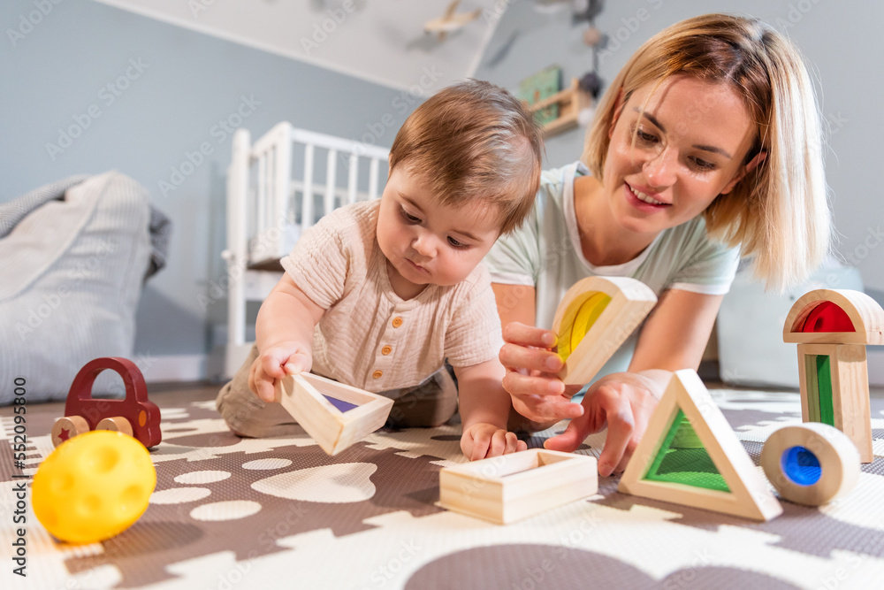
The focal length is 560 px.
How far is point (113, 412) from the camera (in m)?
0.71
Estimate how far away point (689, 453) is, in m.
0.49
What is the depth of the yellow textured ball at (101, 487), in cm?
40.6
